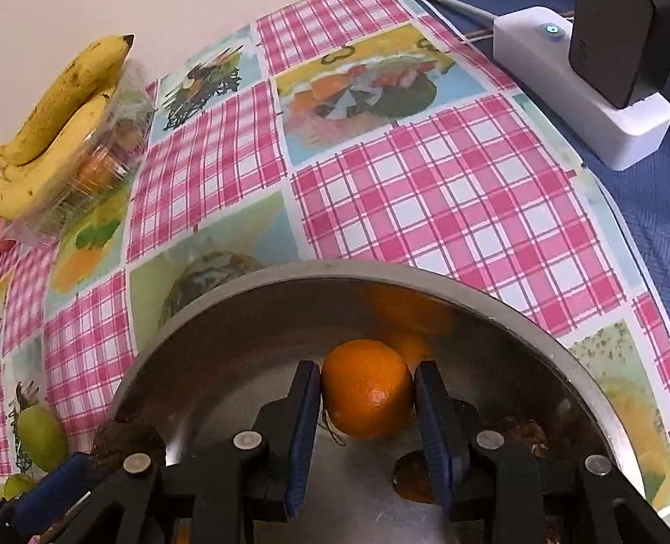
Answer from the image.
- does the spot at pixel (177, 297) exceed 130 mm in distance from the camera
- yes
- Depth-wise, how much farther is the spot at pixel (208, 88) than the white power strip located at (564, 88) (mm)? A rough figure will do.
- Roughly 137 mm.
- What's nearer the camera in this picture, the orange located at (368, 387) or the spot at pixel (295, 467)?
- That would be the spot at pixel (295, 467).
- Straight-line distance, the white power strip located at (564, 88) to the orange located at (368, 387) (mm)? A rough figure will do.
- Roughly 174 mm in a straight line.
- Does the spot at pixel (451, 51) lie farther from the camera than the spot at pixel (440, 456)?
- yes
